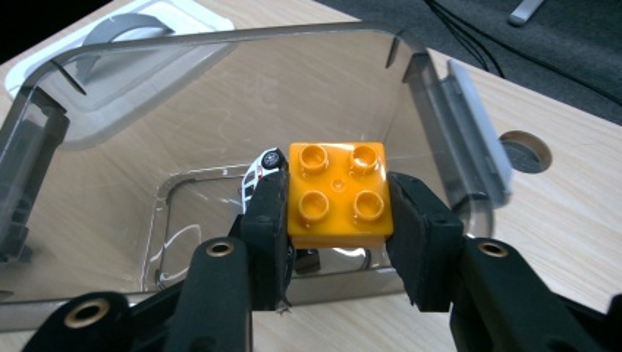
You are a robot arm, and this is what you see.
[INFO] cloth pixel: no cloth in this image
